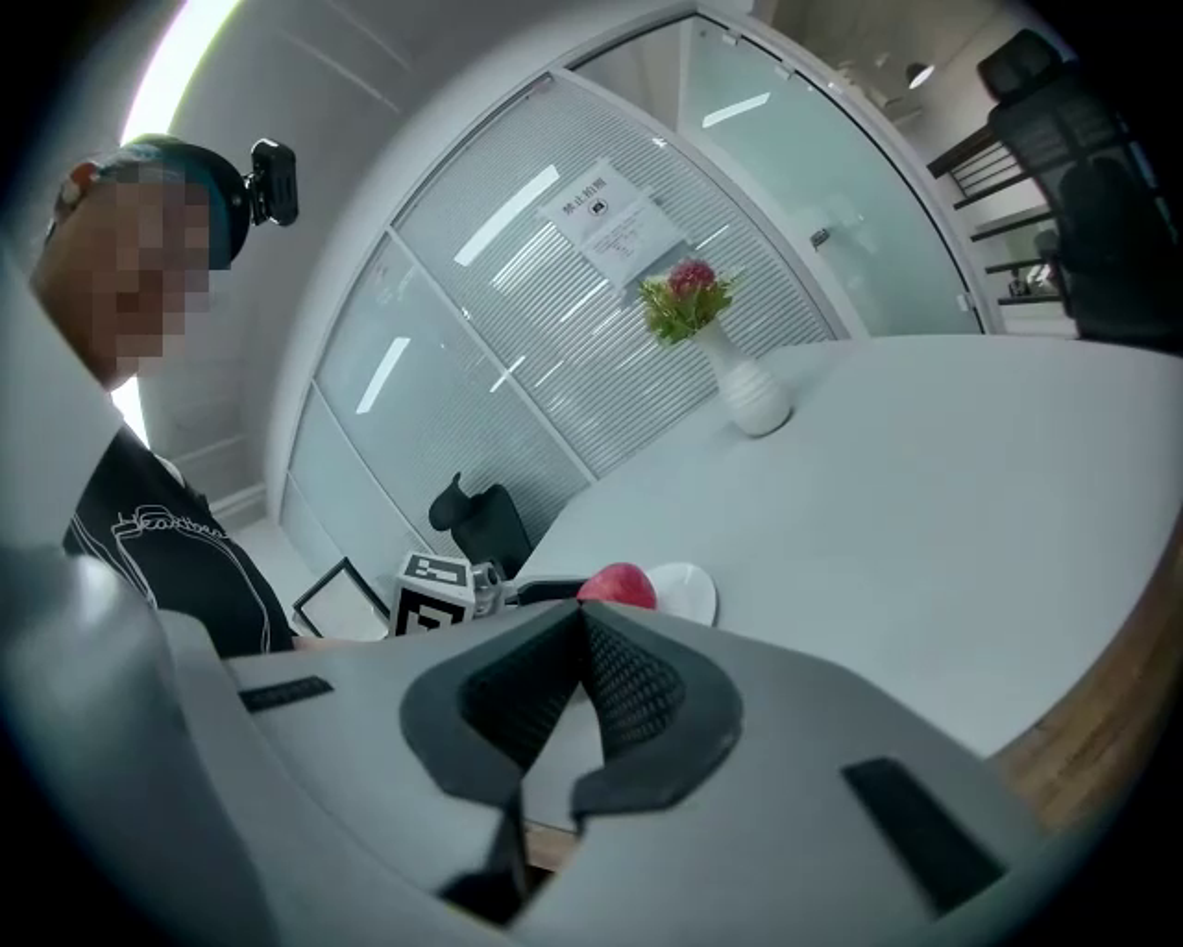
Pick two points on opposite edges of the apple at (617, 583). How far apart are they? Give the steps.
True span: about 5.9 cm
Opposite edges: (588, 579), (652, 588)
Span in pixels = sqrt((652 - 588)^2 + (588 - 579)^2) = 65 px
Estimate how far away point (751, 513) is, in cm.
30.0
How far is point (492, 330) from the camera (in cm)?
106.1
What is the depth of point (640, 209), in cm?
79.7
